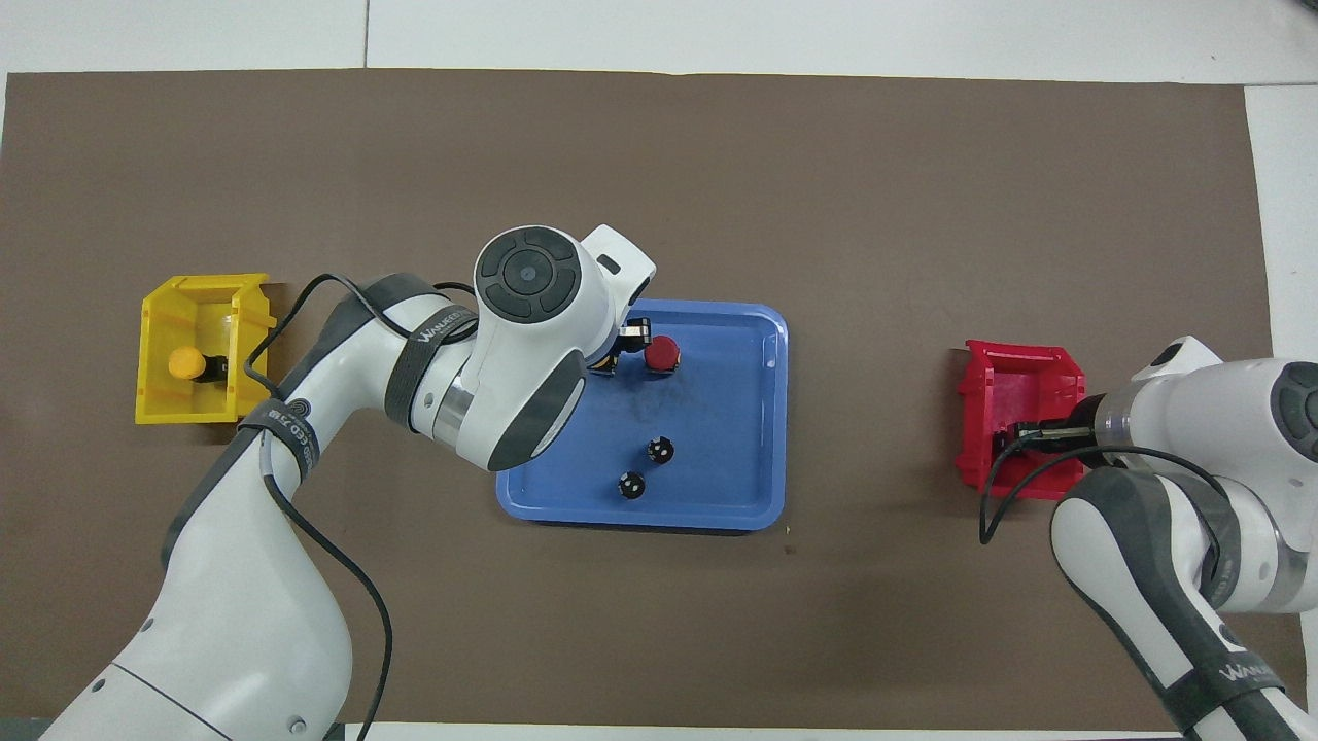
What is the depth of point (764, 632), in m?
0.82
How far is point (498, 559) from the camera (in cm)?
83.7
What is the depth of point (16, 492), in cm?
84.2
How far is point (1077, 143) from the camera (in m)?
0.89
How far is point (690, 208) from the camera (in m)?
0.88
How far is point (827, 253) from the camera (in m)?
0.88
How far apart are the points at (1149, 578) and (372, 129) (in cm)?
91.5
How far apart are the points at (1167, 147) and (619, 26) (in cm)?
71.1
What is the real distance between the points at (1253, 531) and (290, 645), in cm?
58.7
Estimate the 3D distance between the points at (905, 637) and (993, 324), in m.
0.39
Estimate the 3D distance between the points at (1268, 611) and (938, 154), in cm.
60.2
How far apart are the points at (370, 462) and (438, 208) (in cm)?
32.4
